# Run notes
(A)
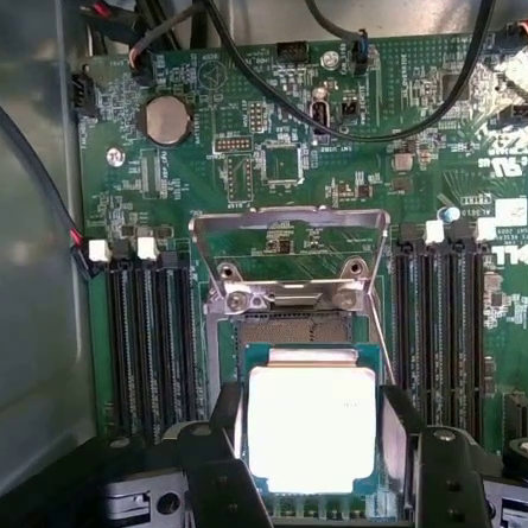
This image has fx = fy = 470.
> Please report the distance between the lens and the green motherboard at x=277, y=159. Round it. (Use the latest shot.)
The camera sees the green motherboard at x=277, y=159 at a depth of 8 inches.
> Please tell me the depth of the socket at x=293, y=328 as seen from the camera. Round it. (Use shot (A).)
Along the camera's viewing axis, the socket at x=293, y=328 is 8 inches out.
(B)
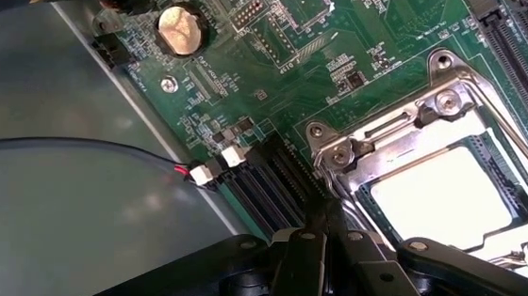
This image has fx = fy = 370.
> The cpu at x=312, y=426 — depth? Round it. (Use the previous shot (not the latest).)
The range from the camera to the cpu at x=312, y=426 is 5 inches.
